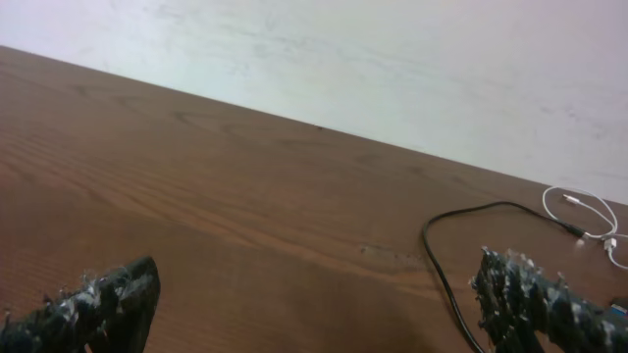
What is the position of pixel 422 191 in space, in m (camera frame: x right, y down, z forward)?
(0.169, 0.025, 0.484)

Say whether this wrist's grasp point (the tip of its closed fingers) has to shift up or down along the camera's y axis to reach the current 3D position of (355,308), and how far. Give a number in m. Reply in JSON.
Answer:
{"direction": "down", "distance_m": 0.086}

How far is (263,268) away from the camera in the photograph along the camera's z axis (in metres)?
0.31

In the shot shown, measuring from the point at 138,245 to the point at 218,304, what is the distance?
103 millimetres

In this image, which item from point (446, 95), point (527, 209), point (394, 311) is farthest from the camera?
point (446, 95)

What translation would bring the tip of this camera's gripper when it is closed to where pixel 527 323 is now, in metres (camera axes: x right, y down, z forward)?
(0.048, -0.002, -0.025)

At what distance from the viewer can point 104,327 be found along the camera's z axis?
7.4 cm

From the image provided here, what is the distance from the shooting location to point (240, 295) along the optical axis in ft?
0.91

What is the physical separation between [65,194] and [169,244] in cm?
14.1

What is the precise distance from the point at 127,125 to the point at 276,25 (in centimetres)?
29.5

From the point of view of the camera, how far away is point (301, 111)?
0.61 metres

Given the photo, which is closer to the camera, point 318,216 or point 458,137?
point 318,216

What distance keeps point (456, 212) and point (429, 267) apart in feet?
0.45

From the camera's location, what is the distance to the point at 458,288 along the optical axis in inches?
12.99

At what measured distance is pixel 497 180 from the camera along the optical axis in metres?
0.56

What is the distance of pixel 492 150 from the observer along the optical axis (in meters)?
0.58

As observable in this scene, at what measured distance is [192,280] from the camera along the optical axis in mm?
282

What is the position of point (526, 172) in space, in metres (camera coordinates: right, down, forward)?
(0.399, -0.005, 0.585)

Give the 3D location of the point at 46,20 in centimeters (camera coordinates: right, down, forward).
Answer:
(-52.7, -30.9, 63.0)

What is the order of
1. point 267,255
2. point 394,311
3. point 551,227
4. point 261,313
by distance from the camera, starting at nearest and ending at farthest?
point 261,313
point 394,311
point 267,255
point 551,227

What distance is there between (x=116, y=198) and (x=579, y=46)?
0.68m

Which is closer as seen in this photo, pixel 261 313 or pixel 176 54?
pixel 261 313

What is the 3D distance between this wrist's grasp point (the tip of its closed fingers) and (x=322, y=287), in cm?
21.8

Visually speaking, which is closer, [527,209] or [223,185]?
[223,185]

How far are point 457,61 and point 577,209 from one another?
31.8 cm

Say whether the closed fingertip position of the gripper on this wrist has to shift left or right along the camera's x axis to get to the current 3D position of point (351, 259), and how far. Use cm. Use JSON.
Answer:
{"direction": "right", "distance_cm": 4.3}

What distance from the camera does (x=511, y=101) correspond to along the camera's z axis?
533 mm
